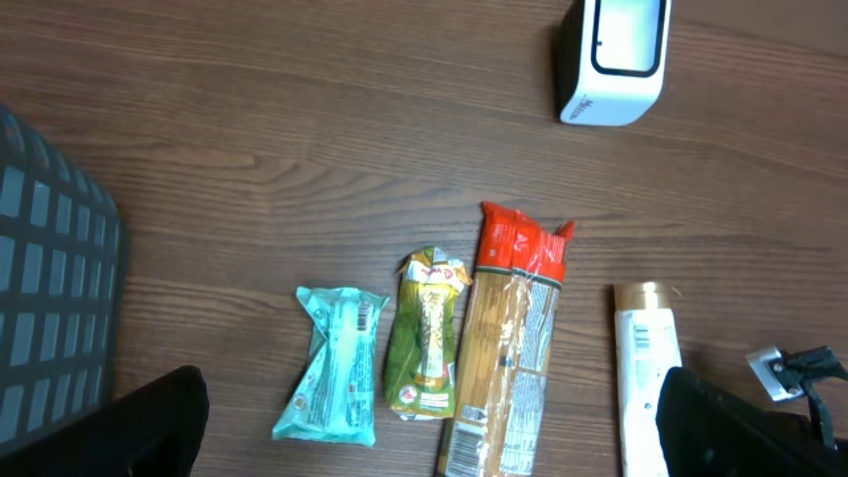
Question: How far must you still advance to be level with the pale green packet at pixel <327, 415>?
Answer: Roughly 17.2 centimetres.

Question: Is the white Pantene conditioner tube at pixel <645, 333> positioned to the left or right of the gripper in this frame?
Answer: Confirmed: right.

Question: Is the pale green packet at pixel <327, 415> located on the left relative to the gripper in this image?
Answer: yes

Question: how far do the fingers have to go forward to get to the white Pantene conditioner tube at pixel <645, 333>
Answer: Close to 24.0 centimetres.

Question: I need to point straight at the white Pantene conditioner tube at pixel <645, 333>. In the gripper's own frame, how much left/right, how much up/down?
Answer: It's 19.9 centimetres right and 17.3 centimetres down in the gripper's frame.

